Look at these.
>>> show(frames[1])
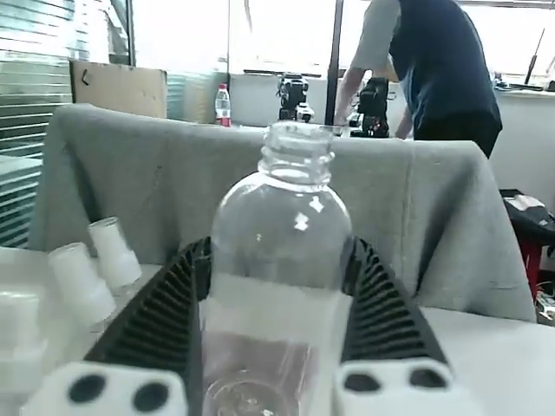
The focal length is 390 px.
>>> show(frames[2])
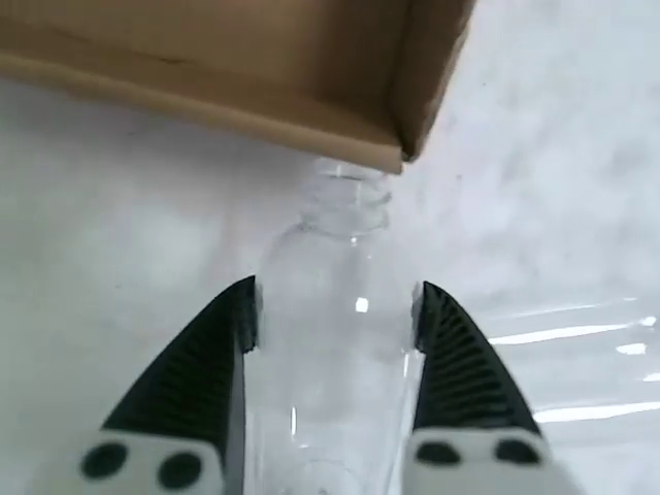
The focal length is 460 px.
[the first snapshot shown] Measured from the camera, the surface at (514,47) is 180 cm away.
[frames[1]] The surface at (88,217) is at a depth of 49 cm.
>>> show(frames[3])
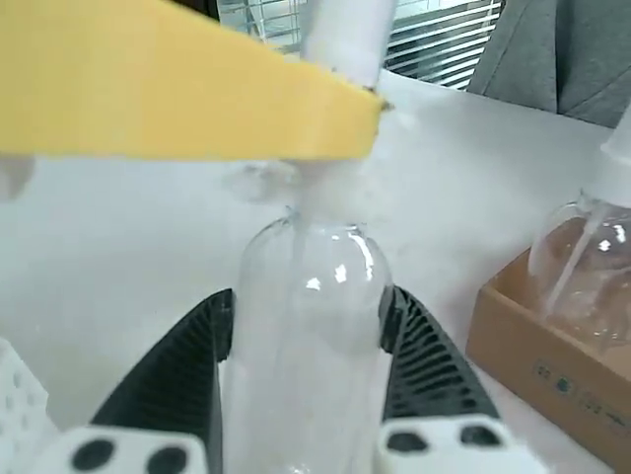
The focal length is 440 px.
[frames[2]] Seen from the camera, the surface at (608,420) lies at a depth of 17 cm.
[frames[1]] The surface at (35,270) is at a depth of 54 cm.
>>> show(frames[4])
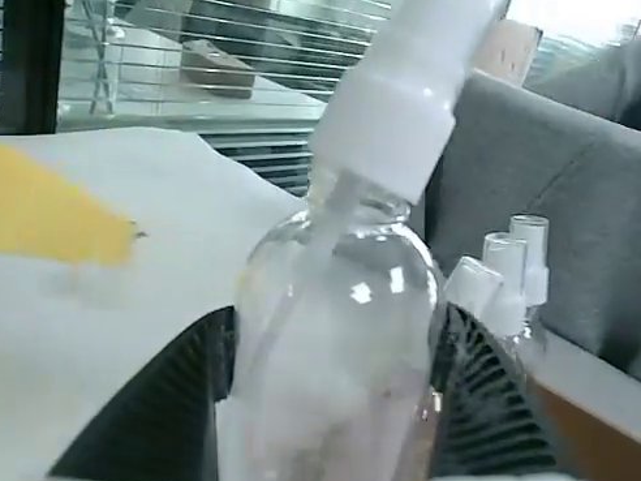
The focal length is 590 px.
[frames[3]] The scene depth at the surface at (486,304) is 22 cm.
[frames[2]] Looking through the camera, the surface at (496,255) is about 15 cm away.
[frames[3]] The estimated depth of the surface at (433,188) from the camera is 39 cm.
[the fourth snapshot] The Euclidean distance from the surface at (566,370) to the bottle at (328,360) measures 38 cm.
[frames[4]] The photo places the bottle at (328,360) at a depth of 11 cm.
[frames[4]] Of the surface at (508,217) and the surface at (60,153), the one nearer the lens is the surface at (508,217).
